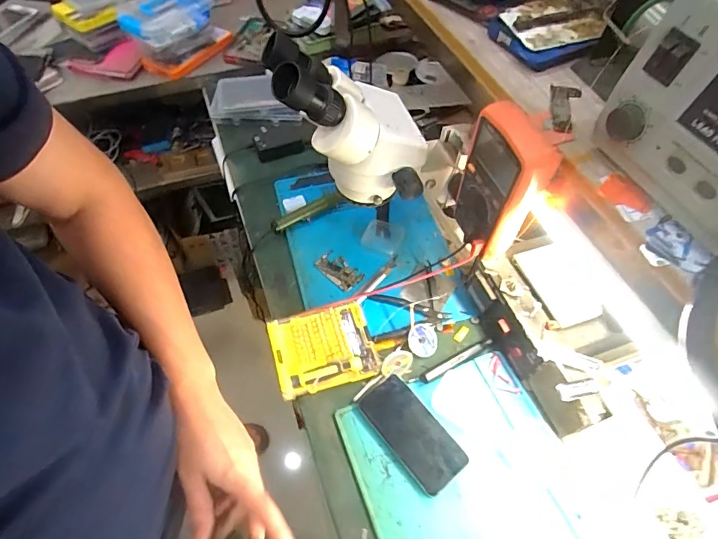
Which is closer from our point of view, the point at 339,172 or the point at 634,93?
the point at 634,93

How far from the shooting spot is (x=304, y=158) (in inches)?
32.23

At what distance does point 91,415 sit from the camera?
0.850ft

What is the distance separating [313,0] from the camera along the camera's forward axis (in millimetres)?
1066

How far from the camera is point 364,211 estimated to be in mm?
738

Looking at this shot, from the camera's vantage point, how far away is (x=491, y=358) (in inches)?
23.86

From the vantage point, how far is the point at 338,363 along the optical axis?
576 mm

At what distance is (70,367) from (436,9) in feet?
1.889

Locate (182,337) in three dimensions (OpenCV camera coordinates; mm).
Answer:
(-172, 66, 412)

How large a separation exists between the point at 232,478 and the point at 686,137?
44.2cm

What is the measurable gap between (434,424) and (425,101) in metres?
0.650

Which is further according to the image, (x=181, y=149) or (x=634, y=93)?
(x=181, y=149)

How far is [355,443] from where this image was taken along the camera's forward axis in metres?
0.541

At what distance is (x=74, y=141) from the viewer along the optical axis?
0.337 m

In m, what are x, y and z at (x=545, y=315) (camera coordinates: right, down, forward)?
(0.234, 0.058, 0.558)

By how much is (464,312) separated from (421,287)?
75mm

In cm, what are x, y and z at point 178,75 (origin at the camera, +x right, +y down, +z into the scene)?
(-37.6, -40.4, 88.2)

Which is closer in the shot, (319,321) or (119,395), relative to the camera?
(119,395)

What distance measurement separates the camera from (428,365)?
1.985ft

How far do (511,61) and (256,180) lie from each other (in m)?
0.476

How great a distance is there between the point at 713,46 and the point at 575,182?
135 millimetres

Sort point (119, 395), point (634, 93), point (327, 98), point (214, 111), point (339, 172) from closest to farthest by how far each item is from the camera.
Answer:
1. point (119, 395)
2. point (634, 93)
3. point (327, 98)
4. point (339, 172)
5. point (214, 111)

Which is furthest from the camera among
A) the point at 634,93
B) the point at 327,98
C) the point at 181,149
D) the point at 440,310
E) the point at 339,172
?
the point at 181,149
